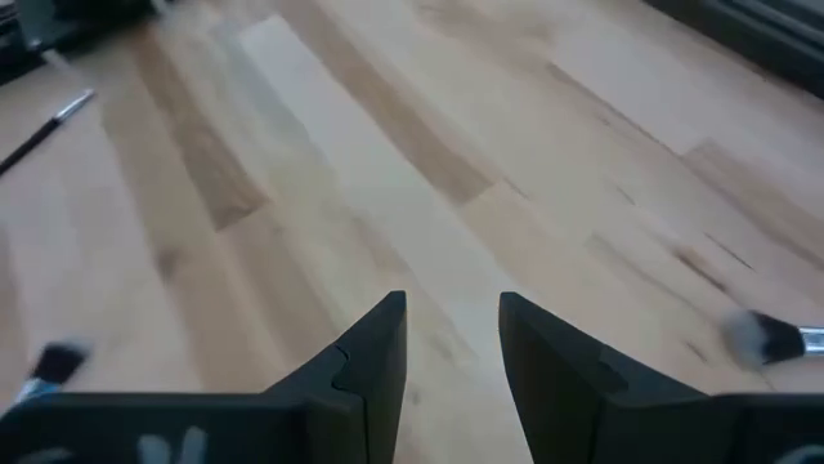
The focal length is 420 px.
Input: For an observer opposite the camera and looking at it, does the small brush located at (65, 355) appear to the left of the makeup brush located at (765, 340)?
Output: no
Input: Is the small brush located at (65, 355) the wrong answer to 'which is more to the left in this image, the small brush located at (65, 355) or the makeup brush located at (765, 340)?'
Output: no
